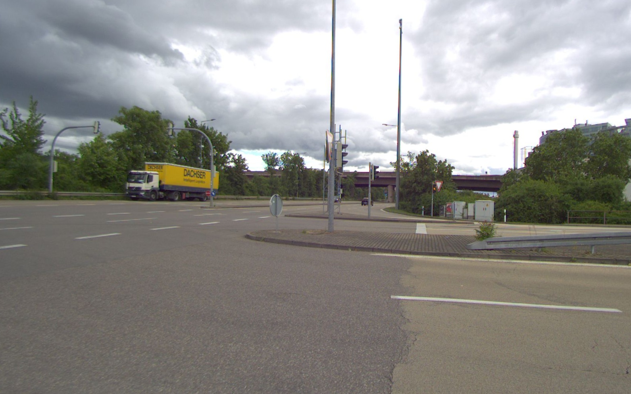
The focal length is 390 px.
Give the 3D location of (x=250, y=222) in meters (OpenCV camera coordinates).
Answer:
(-2.71, 1.04, 16.57)

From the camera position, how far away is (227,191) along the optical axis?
6440 centimetres

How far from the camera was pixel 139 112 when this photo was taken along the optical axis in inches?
1770

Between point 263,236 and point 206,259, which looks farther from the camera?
point 263,236

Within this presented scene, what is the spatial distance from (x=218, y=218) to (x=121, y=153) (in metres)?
31.3

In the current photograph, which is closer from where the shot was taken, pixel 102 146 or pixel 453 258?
pixel 453 258

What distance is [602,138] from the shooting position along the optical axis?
52590 millimetres

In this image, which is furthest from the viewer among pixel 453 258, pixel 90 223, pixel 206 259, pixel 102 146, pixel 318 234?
pixel 102 146

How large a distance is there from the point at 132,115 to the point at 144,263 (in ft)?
142

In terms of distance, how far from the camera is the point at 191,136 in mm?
56321

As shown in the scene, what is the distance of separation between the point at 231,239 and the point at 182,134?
44.8 meters

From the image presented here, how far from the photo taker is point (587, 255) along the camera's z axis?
30.8ft

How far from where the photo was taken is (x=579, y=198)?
106 feet

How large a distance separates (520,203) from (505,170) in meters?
32.0

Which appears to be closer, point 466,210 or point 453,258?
point 453,258

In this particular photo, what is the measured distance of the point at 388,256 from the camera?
29.0 ft

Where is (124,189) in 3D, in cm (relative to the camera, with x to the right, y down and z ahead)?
(-2023, -75, 4288)

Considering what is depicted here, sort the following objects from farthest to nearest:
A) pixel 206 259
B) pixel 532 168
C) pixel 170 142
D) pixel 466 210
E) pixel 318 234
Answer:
pixel 532 168 > pixel 170 142 > pixel 466 210 > pixel 318 234 > pixel 206 259

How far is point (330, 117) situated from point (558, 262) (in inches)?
357

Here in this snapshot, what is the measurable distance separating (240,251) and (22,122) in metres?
36.6

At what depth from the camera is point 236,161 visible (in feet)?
224

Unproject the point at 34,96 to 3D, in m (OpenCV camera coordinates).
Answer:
(-24.48, -8.40, 35.93)

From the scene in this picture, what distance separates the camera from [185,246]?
9.63 metres
